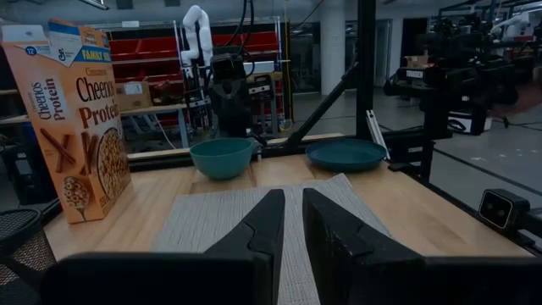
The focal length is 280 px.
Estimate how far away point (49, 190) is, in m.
2.646
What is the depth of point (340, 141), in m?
0.776
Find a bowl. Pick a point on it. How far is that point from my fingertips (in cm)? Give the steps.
Where the fingertips would meet: at (298, 203), depth: about 11.0 cm
Bowl: at (217, 164), depth: about 59.9 cm
Ahead = object depth - fingertip depth = 59.9 - 11.0 = 48.9 cm
Right of the fingertips: about -13.1 cm
Down from the fingertips: about 0.2 cm
Total distance = sqrt(ahead^2 + right^2 + down^2) = sqrt(48.9^2 + (-13.1)^2 + 0.2^2) = 50.6 cm
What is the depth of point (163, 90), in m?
2.894
